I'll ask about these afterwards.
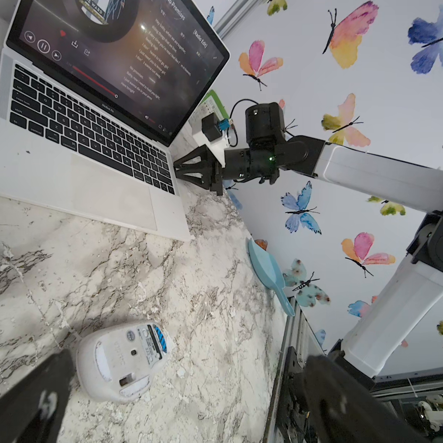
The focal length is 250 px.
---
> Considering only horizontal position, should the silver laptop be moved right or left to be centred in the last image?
right
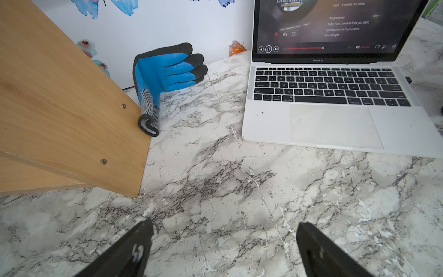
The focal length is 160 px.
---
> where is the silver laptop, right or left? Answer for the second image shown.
right
